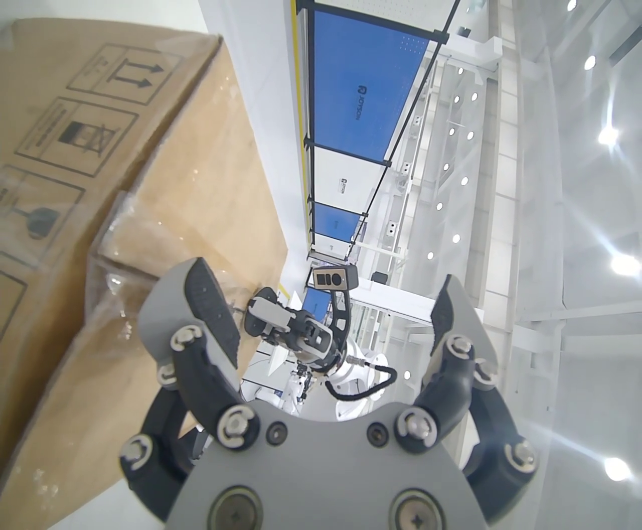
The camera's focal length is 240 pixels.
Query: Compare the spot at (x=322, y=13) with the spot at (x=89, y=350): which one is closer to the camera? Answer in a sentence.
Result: Pretty sure it's the spot at (x=89, y=350).
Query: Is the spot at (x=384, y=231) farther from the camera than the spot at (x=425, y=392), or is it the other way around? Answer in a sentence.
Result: The spot at (x=384, y=231), it's more distant.
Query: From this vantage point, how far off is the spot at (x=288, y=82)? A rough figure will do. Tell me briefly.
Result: Somewhere near 2.1 meters.
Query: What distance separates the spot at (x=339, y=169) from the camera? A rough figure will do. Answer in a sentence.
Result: I'd estimate 3.5 meters.
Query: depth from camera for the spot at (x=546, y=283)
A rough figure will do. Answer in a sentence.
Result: I'd say 5.1 meters.
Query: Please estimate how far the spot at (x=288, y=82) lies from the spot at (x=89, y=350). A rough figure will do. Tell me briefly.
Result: 2.6 meters
